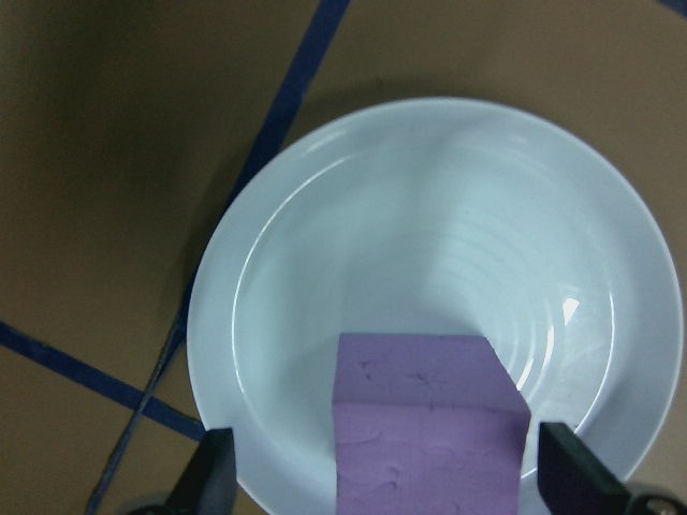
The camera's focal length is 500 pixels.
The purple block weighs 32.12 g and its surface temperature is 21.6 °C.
Looking at this photo, what's the depth of the white plate at (429, 215) in millimetres? Just the number.

199

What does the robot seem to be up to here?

It seems to be picking up a purple block from a white plate or placing it there.

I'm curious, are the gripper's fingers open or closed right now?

The gripper is open, with its two fingers spread apart.

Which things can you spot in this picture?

Purple block, white plate, dark gripper fingers, blue lines on a brown surface

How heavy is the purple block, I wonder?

32.12 g

Looking at this photo, what's the depth of the purple block at (425, 425) in millimetres? Just the number.

154

